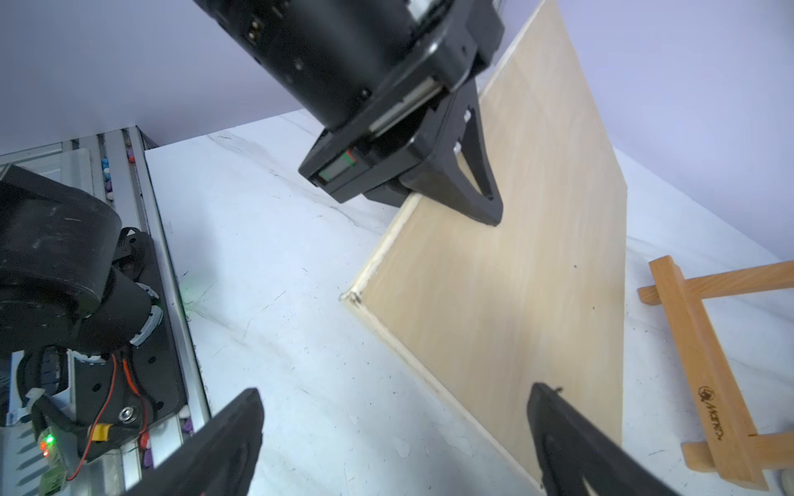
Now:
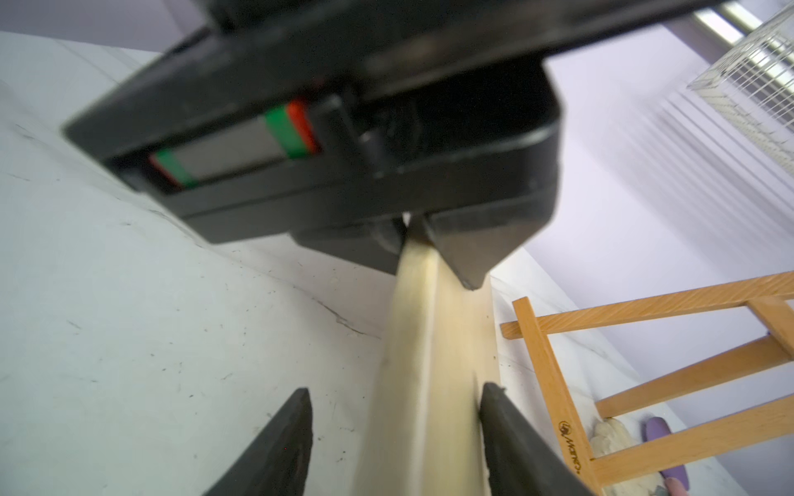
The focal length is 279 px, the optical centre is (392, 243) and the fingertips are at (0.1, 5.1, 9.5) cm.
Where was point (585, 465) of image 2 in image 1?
[730, 433]
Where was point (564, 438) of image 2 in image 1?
[704, 404]
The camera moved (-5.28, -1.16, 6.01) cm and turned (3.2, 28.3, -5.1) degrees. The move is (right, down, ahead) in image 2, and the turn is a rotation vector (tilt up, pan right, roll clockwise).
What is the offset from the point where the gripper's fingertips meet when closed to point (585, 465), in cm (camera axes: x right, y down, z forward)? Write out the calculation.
Match in image 1: (730, 433)
Lens distortion: small
Without the rotation = (730, 433) rotated by (-3.2, -28.3, 5.1) degrees = (499, 408)
Parallax in x = 499 − 585 = -86 px
Pixels from centre = 499 − 392 = 107 px
Depth = (focal length × move right − pixels from centre × move ahead) ÷ parallax = (279 × (-5.28) − 107 × 6.01) ÷ (-86) = (-1473.12 − 643.07) ÷ (-86) = -2116.19 ÷ (-86) = 24.6 cm
Right of the camera ≈ 17.2 cm
Down from the camera ≈ 18.4 cm
Offset = (right, down, depth) − fingertips = (17.2, 18.4, 24.6) − (0.1, 5.1, 9.5) = (17.1, 13.3, 15.1) cm
Between the fingers? no
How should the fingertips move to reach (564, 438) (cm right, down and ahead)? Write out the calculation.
Match in image 1: (704, 404)
Lens distortion: small
Without the rotation = (704, 404) rotated by (-3.2, -28.3, 5.1) degrees = (487, 390)
Parallax in x = 487 − 564 = -77 px
Pixels from centre = 487 − 392 = 95 px
Depth = (focal length × move right − pixels from centre × move ahead) ÷ parallax = (279 × (-5.28) − 95 × 6.01) ÷ (-77) = (-1473.12 − 570.95) ÷ (-77) = -2044.07 ÷ (-77) = 26.5 cm
Right of the camera ≈ 16.4 cm
Down from the camera ≈ 17.4 cm
Offset = (right, down, depth) − fingertips = (16.4, 17.4, 26.5) − (0.1, 5.1, 9.5) = (16.3, 12.3, 17.0) cm
Between the fingers? no
